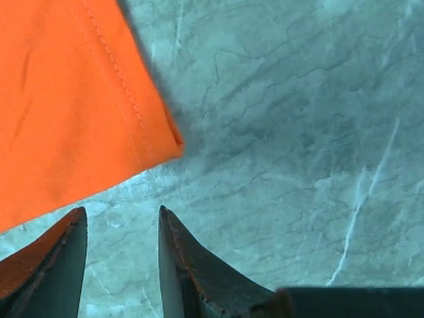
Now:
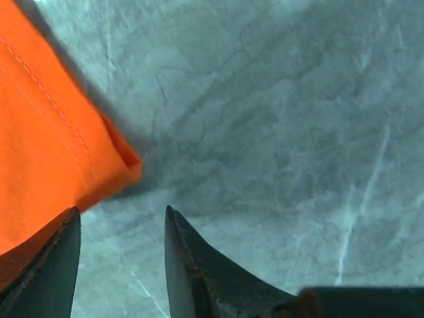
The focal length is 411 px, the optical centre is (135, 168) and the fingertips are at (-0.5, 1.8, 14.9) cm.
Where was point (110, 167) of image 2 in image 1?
[160, 141]
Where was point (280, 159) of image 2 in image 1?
[306, 138]
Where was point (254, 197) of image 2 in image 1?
[280, 172]
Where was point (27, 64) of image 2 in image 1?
[109, 44]
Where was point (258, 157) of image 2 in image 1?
[288, 136]
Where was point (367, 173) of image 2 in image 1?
[377, 158]
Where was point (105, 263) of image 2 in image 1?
[138, 225]
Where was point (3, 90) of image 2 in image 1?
[83, 64]
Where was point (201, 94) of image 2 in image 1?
[249, 75]
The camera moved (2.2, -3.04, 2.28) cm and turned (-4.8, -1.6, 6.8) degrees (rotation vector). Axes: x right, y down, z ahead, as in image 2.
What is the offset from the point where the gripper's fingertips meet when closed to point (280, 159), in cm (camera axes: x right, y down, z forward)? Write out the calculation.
In image 1: (306, 138)
Lens distortion: small
With the camera's turn undone = (306, 138) rotated by (4.8, 1.6, -6.8) degrees = (315, 81)
Shift in y = 81 - 159 = -78 px
Pixels from centre = 81 - 168 = -87 px
Depth = (focal length · move down - pixels from centre · move ahead) / shift = (411 · (-3.04) - (-87) · 2.28) / (-78) = (-1249.44 - (-198.36)) / (-78) = -1051.08 / (-78) = 13.5 cm
Right of the camera = (x - centre x) · depth / focal length = (280 - 135) · 13.5 / 411 = 4.8 cm
Down from the camera = (y - centre y) · depth / focal length = (159 - 168) · 13.5 / 411 = -0.3 cm
Offset = (right, down, depth) - fingertips = (4.8, -0.3, 13.5) - (-0.5, 1.8, 14.9) = (5.3, -2.1, -1.4) cm
Between the fingers? no
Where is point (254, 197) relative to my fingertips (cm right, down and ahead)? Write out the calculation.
In image 1: (280, 172)
Lens distortion: small
With the camera's turn undone = (280, 172) rotated by (4.8, 1.6, -6.8) degrees = (291, 119)
Shift in y = 119 - 197 = -78 px
Pixels from centre = 119 - 168 = -49 px
Depth = (focal length · move down - pixels from centre · move ahead) / shift = (411 · (-3.04) - (-49) · 2.28) / (-78) = (-1249.44 - (-111.72)) / (-78) = -1137.72 / (-78) = 14.6 cm
Right of the camera = (x - centre x) · depth / focal length = (254 - 135) · 14.6 / 411 = 4.2 cm
Down from the camera = (y - centre y) · depth / focal length = (197 - 168) · 14.6 / 411 = 1.0 cm
Offset = (right, down, depth) - fingertips = (4.2, 1.0, 14.6) - (-0.5, 1.8, 14.9) = (4.7, -0.8, -0.3) cm
Between the fingers? maybe
